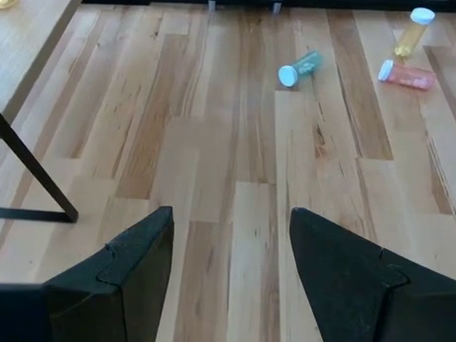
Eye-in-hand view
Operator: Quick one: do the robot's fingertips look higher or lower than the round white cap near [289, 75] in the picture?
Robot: The robot's fingertips are lower in the picture.
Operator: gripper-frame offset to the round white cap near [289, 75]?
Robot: In the tool frame, the round white cap near [289, 75] is offset from the fingertips by 9 cm to the right, 3 cm up and 32 cm forward.
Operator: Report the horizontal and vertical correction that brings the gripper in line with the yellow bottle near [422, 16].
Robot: Centering the claw on the yellow bottle near [422, 16] means moving it 26 cm to the right and 10 cm up.
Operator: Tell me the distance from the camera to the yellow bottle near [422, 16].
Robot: The distance between the lens and the yellow bottle near [422, 16] is 40 cm.
